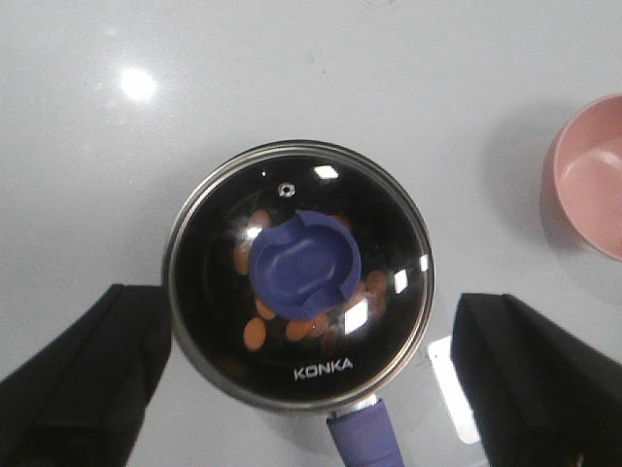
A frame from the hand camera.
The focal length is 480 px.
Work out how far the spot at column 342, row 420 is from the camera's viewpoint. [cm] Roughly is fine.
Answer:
About 30 cm.
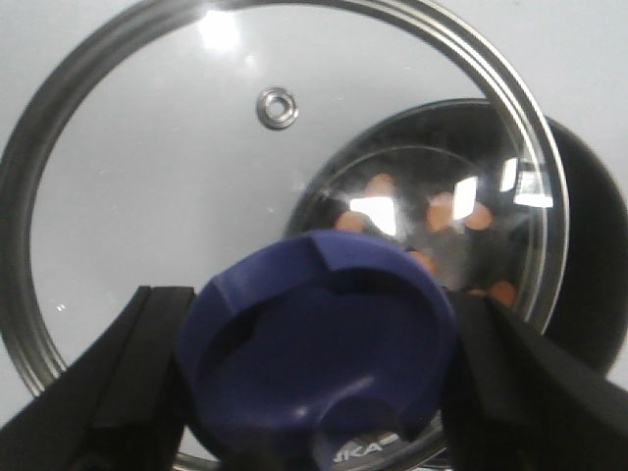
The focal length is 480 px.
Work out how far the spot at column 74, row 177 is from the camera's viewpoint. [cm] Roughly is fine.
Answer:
About 29 cm.
